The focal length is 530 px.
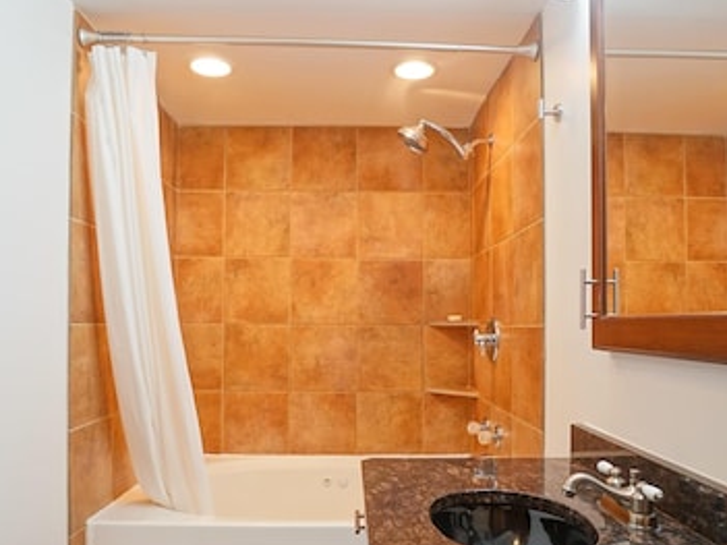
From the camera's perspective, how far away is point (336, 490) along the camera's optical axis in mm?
2524

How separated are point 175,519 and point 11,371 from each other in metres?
0.76

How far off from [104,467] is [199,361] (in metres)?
0.89

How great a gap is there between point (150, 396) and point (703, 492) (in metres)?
1.64

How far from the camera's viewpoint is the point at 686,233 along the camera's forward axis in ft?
3.30

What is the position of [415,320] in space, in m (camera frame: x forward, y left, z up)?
(2.78, -0.27, -0.26)

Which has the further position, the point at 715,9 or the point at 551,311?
the point at 551,311

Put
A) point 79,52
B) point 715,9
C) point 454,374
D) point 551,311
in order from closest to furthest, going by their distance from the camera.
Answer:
point 715,9 < point 551,311 < point 79,52 < point 454,374

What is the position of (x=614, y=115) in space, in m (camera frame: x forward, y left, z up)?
(1.26, -0.58, 0.35)

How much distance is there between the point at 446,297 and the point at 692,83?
6.03 feet

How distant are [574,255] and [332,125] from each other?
172 centimetres

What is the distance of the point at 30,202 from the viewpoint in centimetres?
153

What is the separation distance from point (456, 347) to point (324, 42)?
5.25 feet

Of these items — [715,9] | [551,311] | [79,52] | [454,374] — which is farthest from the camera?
[454,374]

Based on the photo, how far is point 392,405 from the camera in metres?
2.73

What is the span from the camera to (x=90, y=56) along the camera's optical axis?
1.92 meters

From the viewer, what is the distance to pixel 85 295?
1.81 metres

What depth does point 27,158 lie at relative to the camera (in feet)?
5.04

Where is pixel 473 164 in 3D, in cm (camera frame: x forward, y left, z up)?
(274, -55, 52)

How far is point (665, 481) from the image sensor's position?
3.14 feet

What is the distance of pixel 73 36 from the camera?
1832 millimetres

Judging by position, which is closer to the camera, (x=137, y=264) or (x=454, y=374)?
(x=137, y=264)

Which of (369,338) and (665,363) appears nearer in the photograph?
(665,363)
